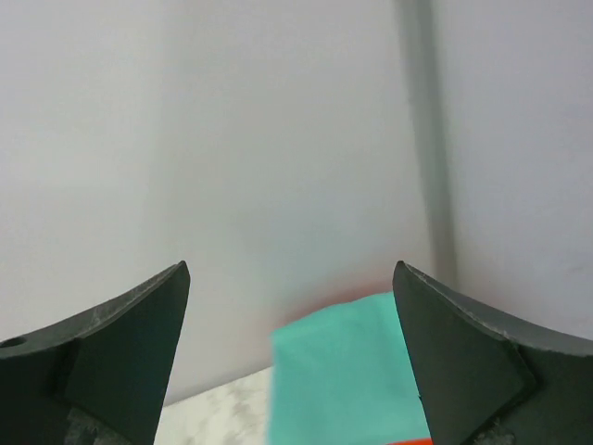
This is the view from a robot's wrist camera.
- Is pixel (476, 208) more distant from the camera than 30 cm?
- yep
- How far apart, point to point, are pixel (511, 56) and pixel (297, 13)? Measure in centimetres. Round it.
- It comes to 21 cm.
- how much behind pixel (511, 56) is pixel (415, 146)
Measure in centimetres. Round it.
- Looks like 19 cm.
- please estimate depth for pixel (75, 279)
Measure in centimetres. Round it.
- Its depth is about 49 cm.
